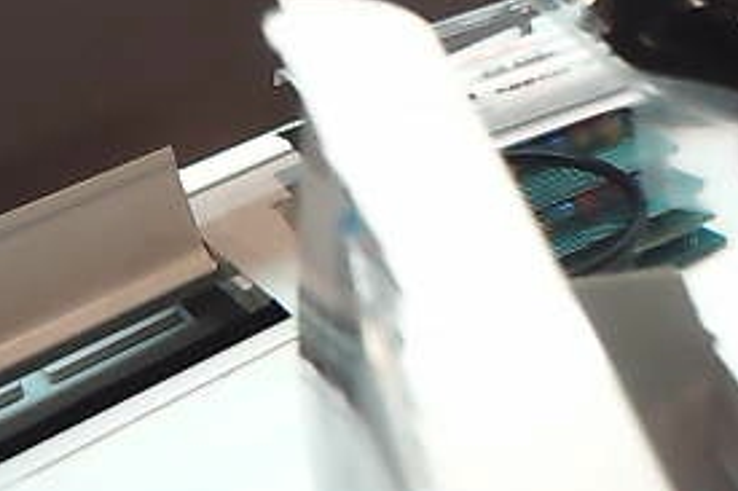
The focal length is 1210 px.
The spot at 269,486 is 0.0 inches above the table.
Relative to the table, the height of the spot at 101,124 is 2.6 inches.
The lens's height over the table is 12.5 inches.
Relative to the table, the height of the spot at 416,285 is 9.9 inches.
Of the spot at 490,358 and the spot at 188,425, the spot at 490,358 is higher.
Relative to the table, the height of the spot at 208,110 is 2.0 inches.
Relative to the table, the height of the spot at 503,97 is 2.8 inches.
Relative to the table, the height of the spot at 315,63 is 10.0 inches.
